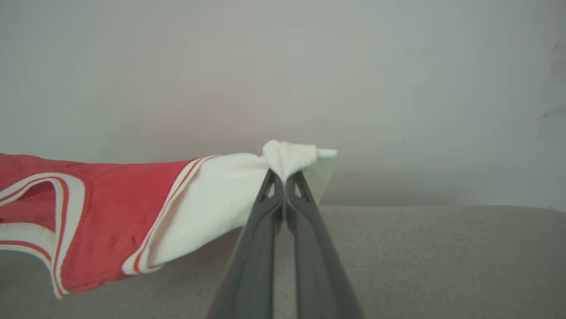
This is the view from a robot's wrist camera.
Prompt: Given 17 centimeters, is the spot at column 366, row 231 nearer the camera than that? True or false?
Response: false

